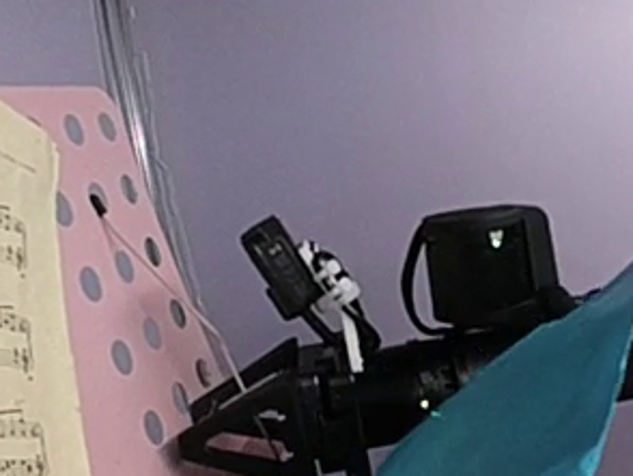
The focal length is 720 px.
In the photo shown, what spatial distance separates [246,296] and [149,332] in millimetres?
551

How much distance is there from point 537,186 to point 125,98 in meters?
0.556

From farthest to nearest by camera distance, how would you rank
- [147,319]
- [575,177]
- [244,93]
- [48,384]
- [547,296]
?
1. [244,93]
2. [575,177]
3. [147,319]
4. [547,296]
5. [48,384]

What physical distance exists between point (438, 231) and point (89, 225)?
7.66 inches

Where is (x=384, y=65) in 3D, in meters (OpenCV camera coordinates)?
(0.076, -0.203, 0.839)

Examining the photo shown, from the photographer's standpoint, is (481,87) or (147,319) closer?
(147,319)

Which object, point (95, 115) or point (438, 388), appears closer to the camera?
point (438, 388)

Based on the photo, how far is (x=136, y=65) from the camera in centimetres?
97.0

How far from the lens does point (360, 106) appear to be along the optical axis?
0.860 meters

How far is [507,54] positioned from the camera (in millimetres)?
778

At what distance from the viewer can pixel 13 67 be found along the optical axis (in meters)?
0.762

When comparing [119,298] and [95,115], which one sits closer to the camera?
[119,298]

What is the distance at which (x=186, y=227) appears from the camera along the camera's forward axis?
99.8cm

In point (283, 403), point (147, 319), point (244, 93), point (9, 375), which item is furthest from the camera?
point (244, 93)

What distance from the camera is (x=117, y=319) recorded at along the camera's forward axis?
395mm

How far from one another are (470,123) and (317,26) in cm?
22.4

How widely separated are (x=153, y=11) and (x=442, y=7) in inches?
15.90

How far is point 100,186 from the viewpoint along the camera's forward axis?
1.391 feet

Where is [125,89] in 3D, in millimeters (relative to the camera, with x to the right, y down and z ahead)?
(-265, -200, 962)

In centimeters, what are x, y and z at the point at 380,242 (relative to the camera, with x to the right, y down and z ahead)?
(7.8, 0.5, 88.2)

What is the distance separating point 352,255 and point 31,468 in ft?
2.120

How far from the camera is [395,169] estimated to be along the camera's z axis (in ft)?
2.810

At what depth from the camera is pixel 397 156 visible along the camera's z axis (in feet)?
2.799
